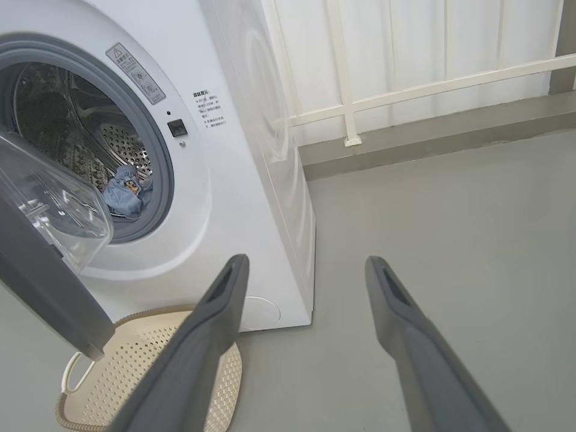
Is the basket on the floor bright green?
No, the basket on the floor is beige or cream-coloured.
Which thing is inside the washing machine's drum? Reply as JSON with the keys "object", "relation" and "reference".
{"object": "blue cloth item", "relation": "in", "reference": "washing machine drum"}
If I drew a straight line from the clothes @ (124, 192) to the point at (552, 230), how long would it be?
34.6 inches
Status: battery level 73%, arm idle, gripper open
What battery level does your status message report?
The status message reports a battery level of 73%.
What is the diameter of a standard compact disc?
A standard compact disc is 12 centimetres in diameter.
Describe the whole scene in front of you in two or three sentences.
A white front-loading washing machine stands on a smooth grey floor with its round door open and a blue item inside the drum. A cream basket with holes sits on the floor in front of it. Behind, there is a white railing along a low ledge, and two dark gripper fingers reach in from the bottom of the view.
